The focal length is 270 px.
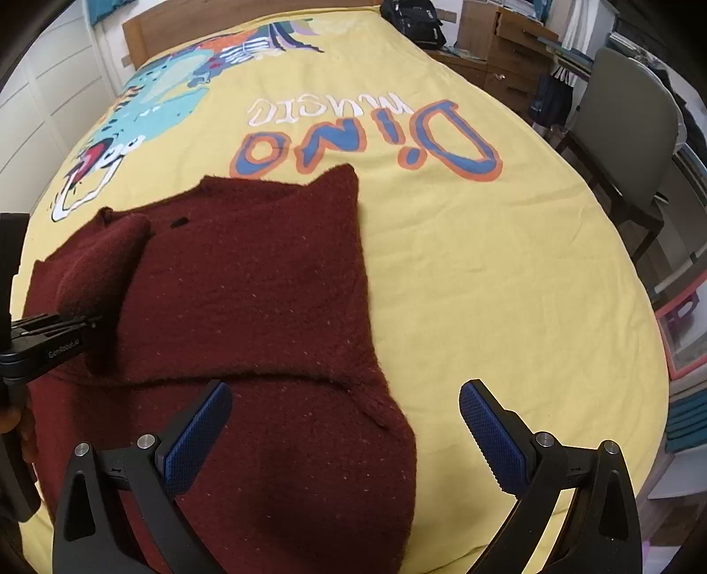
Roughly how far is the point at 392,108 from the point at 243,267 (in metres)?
0.355

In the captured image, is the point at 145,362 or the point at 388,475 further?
the point at 145,362

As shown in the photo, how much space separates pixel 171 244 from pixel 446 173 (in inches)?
11.69

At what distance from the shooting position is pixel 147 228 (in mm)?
221

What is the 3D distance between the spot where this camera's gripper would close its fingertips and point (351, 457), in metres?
0.068

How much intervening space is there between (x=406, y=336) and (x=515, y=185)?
0.815 ft

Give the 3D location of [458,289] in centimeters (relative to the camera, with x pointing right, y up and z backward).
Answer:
(9.0, 1.0, -21.3)

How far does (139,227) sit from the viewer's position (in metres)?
0.212

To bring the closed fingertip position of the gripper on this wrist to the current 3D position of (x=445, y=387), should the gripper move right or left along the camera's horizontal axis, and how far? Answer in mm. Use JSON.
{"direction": "right", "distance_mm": 68}

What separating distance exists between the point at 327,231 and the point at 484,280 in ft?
0.458

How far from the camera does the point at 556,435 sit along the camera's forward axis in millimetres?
157

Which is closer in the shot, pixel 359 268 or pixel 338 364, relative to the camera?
pixel 338 364

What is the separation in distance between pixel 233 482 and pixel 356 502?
8.5 cm

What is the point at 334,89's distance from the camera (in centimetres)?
40.1

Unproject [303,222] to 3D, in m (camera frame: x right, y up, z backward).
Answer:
(-0.037, 0.066, -0.215)

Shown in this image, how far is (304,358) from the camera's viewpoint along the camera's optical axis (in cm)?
17.9

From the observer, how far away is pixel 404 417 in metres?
0.166

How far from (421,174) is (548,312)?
191 millimetres

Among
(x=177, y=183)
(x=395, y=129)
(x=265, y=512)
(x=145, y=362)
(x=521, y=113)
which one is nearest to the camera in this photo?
(x=265, y=512)

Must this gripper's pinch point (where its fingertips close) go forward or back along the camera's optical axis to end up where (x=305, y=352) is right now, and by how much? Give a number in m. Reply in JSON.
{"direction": "forward", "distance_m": 0.052}

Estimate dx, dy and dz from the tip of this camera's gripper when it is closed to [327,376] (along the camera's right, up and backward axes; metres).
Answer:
(-0.015, -0.012, -0.044)

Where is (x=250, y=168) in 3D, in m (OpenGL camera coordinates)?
(-0.115, 0.156, -0.277)

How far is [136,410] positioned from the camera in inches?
6.37

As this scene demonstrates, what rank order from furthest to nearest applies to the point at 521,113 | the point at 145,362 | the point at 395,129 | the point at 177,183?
the point at 521,113 > the point at 395,129 > the point at 177,183 > the point at 145,362

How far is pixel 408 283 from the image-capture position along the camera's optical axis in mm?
215

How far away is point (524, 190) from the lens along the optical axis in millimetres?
269
